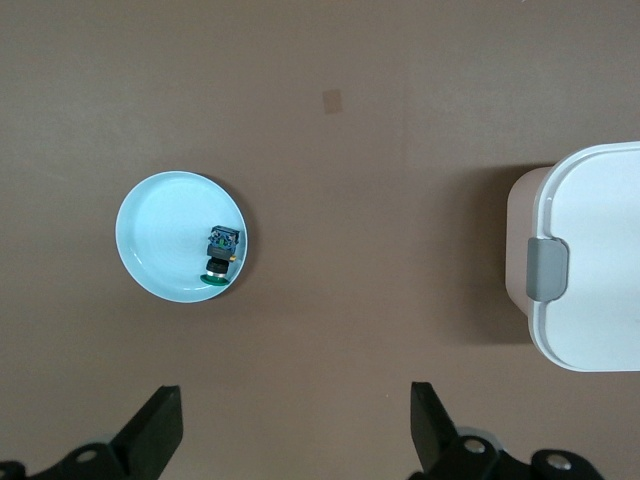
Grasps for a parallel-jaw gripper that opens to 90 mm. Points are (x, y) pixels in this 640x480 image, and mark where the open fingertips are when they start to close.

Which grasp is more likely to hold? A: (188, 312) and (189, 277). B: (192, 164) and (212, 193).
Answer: A

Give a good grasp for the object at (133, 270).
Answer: [[198, 267], [215, 302]]

